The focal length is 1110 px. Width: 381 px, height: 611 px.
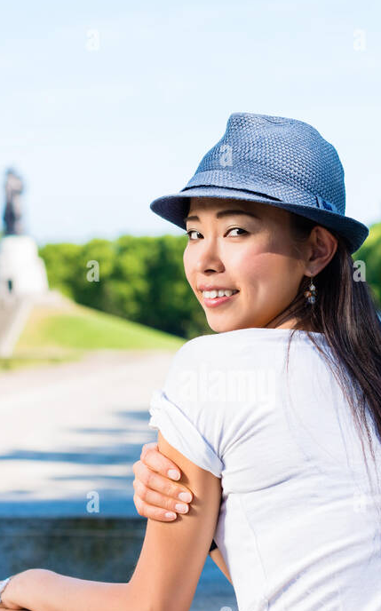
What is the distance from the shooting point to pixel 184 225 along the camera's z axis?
2.13 meters

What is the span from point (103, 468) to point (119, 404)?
396 inches

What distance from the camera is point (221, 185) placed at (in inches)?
75.0

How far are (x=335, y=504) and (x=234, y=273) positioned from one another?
460mm

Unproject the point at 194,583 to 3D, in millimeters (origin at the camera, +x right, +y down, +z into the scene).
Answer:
(7, 495, 1931)

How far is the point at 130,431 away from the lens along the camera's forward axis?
14378 millimetres

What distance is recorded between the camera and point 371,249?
64074mm

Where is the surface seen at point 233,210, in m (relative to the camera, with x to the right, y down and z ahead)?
(0.07, -0.16, 1.94)

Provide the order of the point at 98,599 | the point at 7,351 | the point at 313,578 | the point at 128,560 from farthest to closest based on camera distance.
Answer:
the point at 7,351, the point at 128,560, the point at 98,599, the point at 313,578

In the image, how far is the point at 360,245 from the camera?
210 centimetres

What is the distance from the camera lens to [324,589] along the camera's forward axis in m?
1.69

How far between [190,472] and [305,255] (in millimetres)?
458

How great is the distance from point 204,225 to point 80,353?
4398cm

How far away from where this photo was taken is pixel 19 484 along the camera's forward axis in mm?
8471

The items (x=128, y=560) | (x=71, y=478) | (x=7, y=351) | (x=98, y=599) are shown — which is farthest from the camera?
(x=7, y=351)

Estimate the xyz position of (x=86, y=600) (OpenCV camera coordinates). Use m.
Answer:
(-0.20, 0.56, 2.06)

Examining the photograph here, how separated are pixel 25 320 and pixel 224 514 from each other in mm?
49755

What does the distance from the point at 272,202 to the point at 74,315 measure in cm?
5166

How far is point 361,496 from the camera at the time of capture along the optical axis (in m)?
1.73

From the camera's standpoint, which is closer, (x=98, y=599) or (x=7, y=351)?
(x=98, y=599)

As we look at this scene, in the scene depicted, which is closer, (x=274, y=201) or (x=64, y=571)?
(x=274, y=201)

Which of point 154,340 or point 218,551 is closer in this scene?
point 218,551

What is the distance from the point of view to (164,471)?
1788mm
